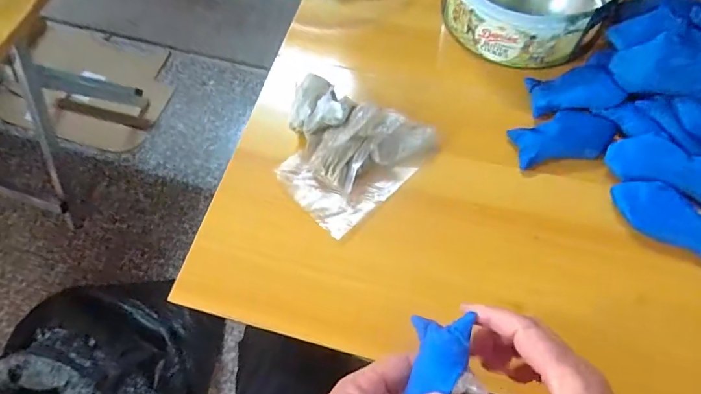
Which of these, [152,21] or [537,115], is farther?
[152,21]

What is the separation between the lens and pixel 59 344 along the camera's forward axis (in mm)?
634

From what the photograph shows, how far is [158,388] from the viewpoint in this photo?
2.190 ft

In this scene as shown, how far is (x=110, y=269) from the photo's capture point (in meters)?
0.958

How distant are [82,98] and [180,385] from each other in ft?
2.695

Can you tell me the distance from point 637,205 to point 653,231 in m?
0.027

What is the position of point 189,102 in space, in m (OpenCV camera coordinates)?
(-0.421, -0.248, 1.145)

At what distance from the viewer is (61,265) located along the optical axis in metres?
0.980

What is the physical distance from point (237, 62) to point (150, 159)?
349 millimetres

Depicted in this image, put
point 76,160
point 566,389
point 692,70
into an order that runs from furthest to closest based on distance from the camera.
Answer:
point 76,160 → point 692,70 → point 566,389

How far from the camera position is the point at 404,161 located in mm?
441

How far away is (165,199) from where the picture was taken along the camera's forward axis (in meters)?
1.027

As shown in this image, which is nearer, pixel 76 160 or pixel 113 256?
pixel 113 256

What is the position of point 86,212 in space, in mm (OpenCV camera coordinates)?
(-621, 37, 1026)

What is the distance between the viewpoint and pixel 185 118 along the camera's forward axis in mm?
1124

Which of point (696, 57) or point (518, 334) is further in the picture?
point (696, 57)

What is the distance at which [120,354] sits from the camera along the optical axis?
27.65 inches

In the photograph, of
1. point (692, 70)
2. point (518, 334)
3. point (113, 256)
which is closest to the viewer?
point (518, 334)

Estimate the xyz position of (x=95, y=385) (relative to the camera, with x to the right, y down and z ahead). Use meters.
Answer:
(-0.341, 0.253, 0.584)

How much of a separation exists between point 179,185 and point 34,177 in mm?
356

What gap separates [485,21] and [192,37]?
100.7 centimetres

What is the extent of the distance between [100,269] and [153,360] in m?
0.359

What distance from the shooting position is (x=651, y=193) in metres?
0.401
